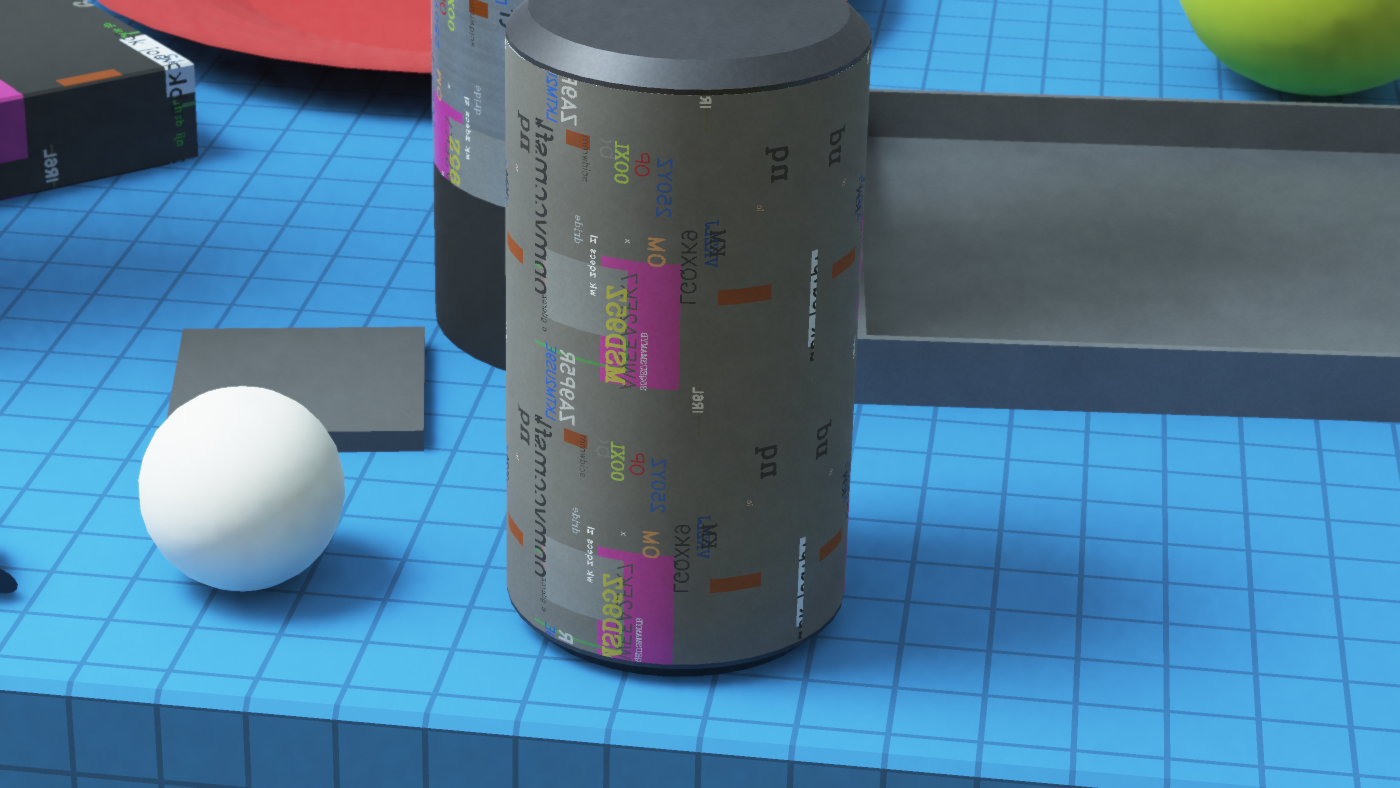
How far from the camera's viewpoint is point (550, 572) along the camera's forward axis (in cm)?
58.5

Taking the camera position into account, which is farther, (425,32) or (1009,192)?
(425,32)

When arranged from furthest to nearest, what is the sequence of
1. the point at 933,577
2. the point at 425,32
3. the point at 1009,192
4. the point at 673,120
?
1. the point at 425,32
2. the point at 1009,192
3. the point at 933,577
4. the point at 673,120

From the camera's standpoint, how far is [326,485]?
601 mm

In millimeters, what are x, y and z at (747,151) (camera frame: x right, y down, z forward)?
(8, -42, 541)

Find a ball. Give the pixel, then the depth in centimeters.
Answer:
[241,488], 59.1 centimeters

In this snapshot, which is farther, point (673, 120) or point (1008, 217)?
point (1008, 217)

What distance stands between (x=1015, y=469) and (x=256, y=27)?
32.0 cm

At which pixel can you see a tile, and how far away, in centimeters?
(320, 375), 69.4 centimeters

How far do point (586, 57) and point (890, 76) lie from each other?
0.369m

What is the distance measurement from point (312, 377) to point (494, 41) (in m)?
0.085

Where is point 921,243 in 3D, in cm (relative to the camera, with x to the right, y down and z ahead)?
(5.5, -3.7, 77.8)

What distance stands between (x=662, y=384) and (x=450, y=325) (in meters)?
0.173

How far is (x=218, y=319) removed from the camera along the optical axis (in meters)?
0.733

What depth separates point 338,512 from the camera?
0.607 m

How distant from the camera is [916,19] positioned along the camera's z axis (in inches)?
37.34

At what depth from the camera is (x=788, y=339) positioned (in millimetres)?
561

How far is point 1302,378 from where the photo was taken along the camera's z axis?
69.3 cm

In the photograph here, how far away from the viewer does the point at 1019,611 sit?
61.4cm
